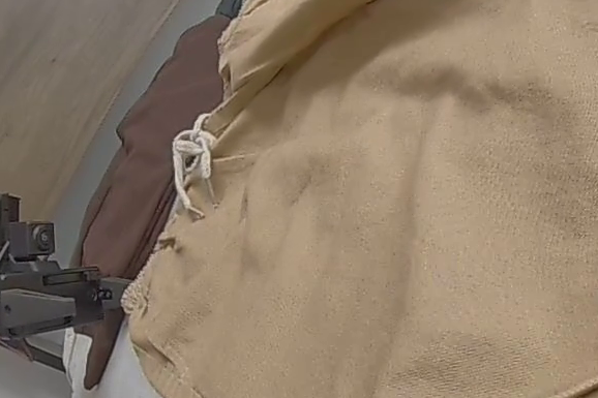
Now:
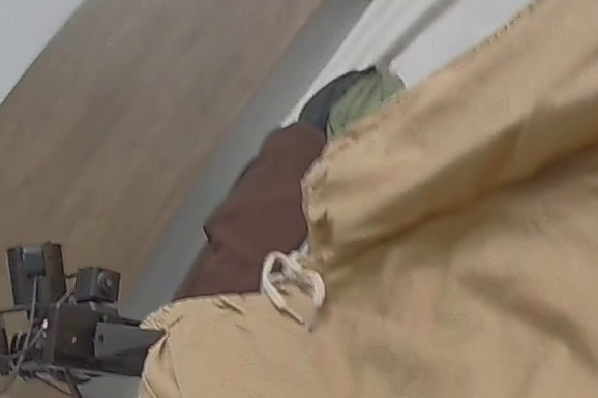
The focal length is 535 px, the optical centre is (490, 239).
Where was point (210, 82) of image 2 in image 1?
out of view
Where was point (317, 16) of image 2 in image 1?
out of view
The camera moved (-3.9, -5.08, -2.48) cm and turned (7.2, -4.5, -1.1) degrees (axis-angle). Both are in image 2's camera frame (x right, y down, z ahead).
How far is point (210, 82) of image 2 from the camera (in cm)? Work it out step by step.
Match in image 1: out of view, so can't triangulate
Depth by eye ≈ 97.9 cm
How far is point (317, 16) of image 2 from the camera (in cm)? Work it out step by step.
Match in image 1: out of view, so can't triangulate
Depth by eye ≈ 113.8 cm
